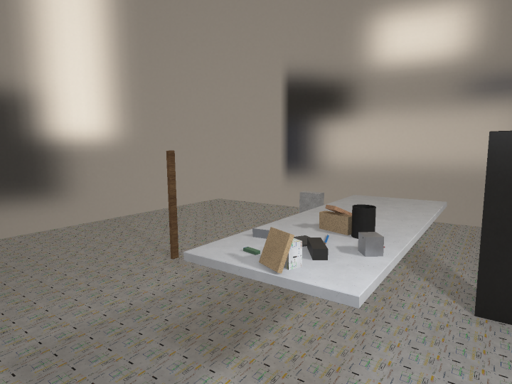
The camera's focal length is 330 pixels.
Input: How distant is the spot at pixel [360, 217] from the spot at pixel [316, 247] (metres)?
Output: 0.281 meters
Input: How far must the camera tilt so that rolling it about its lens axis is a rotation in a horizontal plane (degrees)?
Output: 83 degrees
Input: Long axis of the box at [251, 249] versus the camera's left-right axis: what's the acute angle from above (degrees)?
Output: 48 degrees
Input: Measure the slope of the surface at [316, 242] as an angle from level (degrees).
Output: 0 degrees
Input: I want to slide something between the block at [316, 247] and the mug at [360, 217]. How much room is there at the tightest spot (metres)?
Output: 0.179 meters
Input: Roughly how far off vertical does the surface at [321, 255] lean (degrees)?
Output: 0 degrees
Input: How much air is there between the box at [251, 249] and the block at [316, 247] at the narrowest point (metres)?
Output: 0.150 meters
